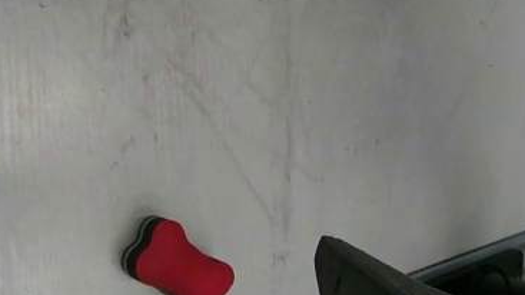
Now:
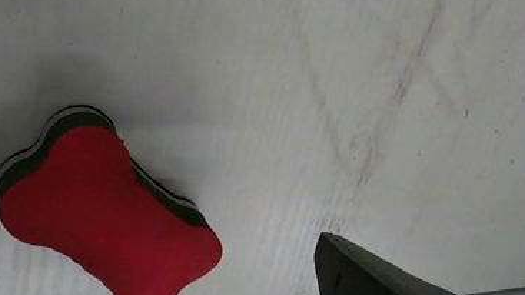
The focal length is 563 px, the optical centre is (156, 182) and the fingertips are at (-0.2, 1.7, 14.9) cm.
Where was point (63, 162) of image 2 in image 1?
[159, 239]
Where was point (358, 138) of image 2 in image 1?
[276, 205]
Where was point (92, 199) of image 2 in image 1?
[174, 255]
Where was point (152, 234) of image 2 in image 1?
[202, 268]
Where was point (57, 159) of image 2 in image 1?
[157, 238]
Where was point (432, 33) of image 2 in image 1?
[291, 147]
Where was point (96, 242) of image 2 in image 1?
[178, 279]
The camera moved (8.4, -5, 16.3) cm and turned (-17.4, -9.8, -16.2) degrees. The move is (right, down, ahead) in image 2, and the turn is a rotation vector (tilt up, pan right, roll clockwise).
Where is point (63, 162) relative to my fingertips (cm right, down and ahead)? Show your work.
Same point in image 1: (159, 239)
Lens distortion: small
Without the rotation = (159, 239) rotated by (17.4, 9.8, 16.2) degrees = (265, 80)
Disparity in x = 265 - 63 = 202 px
Pixels from centre = 265 - 156 = 109 px
Depth = (focal length × move right - pixels from centre × move ahead) / disparity = (563 × 8.4 - 109 × 16.3) / 202 = (4729.2 - 1776.7) / 202 = 2952.5 / 202 = 14.6 cm
Right of the camera = (x - centre x) × depth / focal length = (63 - 156) × 14.6 / 563 = -2.4 cm
Down from the camera = (y - centre y) × depth / focal length = (162 - 182) × 14.6 / 563 = -0.5 cm
Offset = (right, down, depth) - fingertips = (-2.4, -0.5, 14.6) - (-0.2, 1.7, 14.9) = (-2.2, -2.2, -0.3) cm
Would the fingertips close on that exact spot? maybe
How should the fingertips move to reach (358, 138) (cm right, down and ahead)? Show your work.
Same point in image 1: (276, 205)
Lens distortion: small
Without the rotation = (276, 205) rotated by (17.4, 9.8, 16.2) degrees = (398, 80)
Disparity in y = 80 - 138 = -58 px
Pixels from centre = 80 - 182 = -102 px
Depth = (focal length × move down - pixels from centre × move ahead) / disparity = (563 × (-5) - (-102) × 16.3) / (-58) = (-2815 - (-1662.6)) / (-58) = -1152.4 / (-58) = 19.9 cm
Right of the camera = (x - centre x) × depth / focal length = (358 - 156) × 19.9 / 563 = 7.1 cm
Down from the camera = (y - centre y) × depth / focal length = (138 - 182) × 19.9 / 563 = -1.6 cm
Offset = (right, down, depth) - fingertips = (7.1, -1.6, 19.9) - (-0.2, 1.7, 14.9) = (7.3, -3.3, 5.0) cm
Would the fingertips close on that exact spot? no
